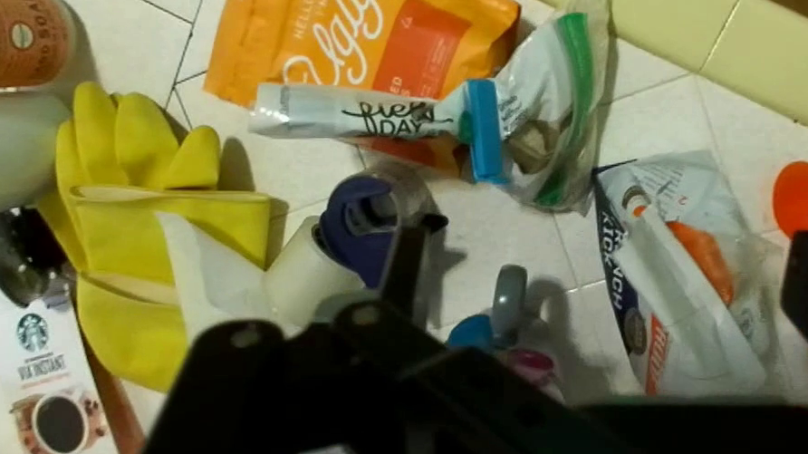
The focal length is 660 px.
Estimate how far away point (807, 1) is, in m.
1.209
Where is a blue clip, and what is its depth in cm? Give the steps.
Location: (485, 130)
Endpoints: (476, 79), (490, 183)
Apparent span = sqrt((490 - 476)**2 + (183 - 79)**2) = 105 px
Physical span ~ 5.7 cm
Distance from the camera = focal length * physical span / apparent span = 660 * 5.7 / 105 = 35.8 cm
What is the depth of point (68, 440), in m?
0.499
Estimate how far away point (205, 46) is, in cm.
44.6
